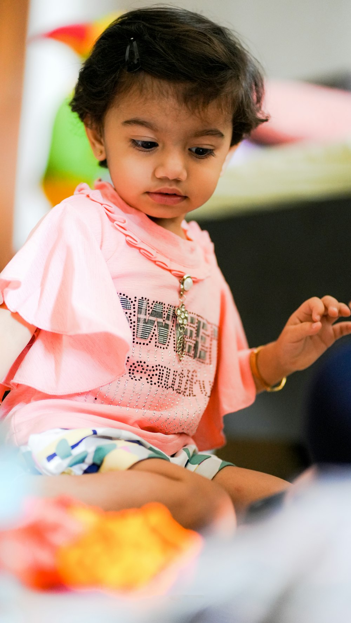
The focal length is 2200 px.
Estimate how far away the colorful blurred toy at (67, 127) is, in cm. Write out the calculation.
Edge pixels: (67, 25), (72, 194)
Real size: about 14.9 cm
Size in pixels = sqrt((72 - 67)^2 + (194 - 25)^2) = 169 px
Depth = focal length * real size / size in pixels = 2200 * 14.9 / 169 = 194.0 cm
